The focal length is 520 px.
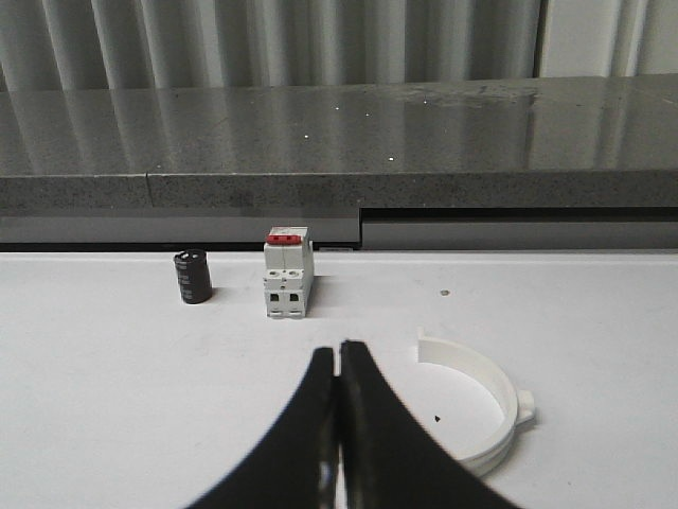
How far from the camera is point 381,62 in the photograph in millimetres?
1083

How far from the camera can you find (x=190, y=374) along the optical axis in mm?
411

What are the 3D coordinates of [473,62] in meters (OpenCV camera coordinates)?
(0.276, -0.362, 1.055)

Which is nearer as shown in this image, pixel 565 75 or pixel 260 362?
pixel 260 362

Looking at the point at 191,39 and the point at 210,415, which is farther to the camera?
the point at 191,39

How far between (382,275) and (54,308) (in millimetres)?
325

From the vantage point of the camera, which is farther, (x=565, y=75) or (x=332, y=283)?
(x=565, y=75)

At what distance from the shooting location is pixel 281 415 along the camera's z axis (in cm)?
8.2

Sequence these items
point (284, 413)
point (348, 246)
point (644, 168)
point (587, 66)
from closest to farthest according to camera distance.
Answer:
point (284, 413) < point (644, 168) < point (348, 246) < point (587, 66)

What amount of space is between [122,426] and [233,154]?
0.351 metres

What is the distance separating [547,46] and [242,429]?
973mm

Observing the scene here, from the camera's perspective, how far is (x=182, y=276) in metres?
0.493

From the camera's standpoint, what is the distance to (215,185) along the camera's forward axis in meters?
0.556

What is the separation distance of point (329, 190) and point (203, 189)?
135mm

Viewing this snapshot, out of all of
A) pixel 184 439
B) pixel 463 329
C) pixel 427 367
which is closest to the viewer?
pixel 184 439

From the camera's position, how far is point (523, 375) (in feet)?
1.297

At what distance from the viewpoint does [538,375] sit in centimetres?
39.5

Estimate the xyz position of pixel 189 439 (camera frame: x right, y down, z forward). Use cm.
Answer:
(-9.8, 13.2, 35.1)

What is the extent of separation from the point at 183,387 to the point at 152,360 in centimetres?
5.0

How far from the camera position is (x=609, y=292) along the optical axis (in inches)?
19.54

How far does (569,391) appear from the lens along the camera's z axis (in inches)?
14.87

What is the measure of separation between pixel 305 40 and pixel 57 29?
51.4cm

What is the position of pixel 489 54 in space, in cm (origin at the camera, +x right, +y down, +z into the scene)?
(31.4, -38.1, 106.8)
